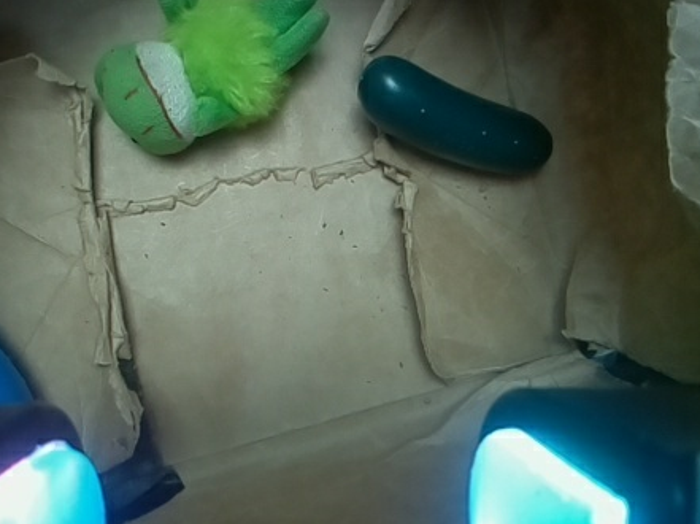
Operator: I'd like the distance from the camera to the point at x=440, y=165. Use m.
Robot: Around 0.195 m
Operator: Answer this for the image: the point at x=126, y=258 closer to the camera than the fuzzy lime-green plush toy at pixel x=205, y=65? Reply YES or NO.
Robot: NO
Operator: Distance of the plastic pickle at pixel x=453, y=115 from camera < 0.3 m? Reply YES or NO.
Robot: YES
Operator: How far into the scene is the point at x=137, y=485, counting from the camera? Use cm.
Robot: Around 16.7 cm
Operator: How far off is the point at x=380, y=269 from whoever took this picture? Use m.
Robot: Around 0.193 m
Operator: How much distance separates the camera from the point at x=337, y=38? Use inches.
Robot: Around 7.3 in
